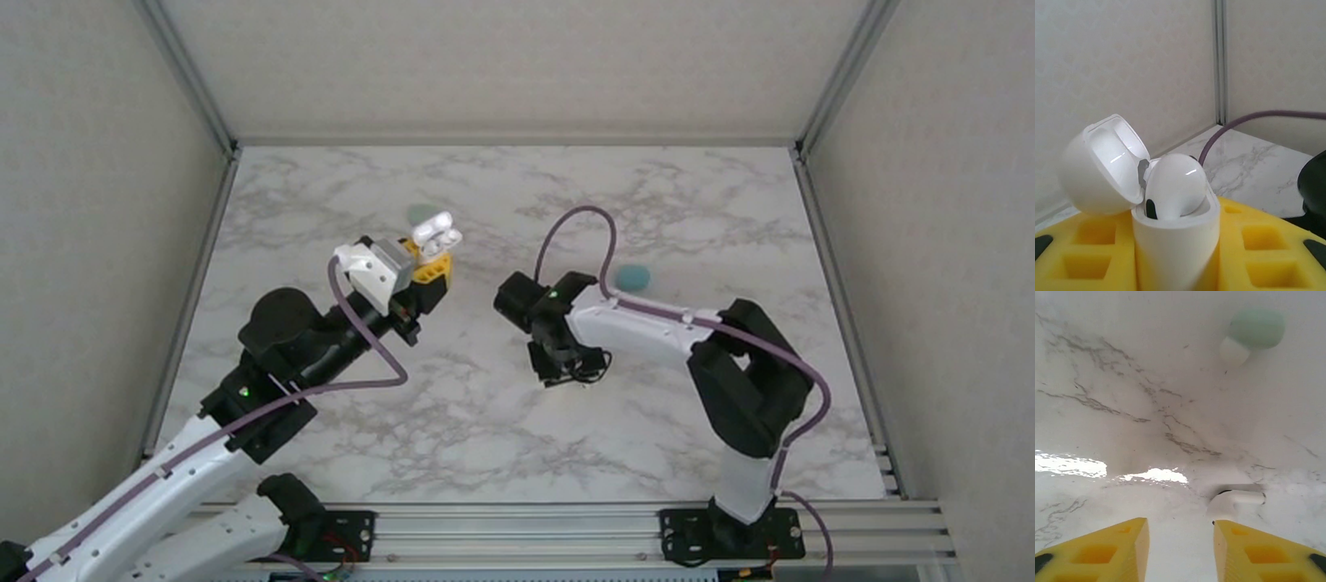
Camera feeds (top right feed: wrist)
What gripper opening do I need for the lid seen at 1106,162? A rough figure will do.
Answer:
0.03 m
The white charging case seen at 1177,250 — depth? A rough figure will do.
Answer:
0.06 m
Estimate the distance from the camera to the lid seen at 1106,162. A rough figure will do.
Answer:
0.06 m
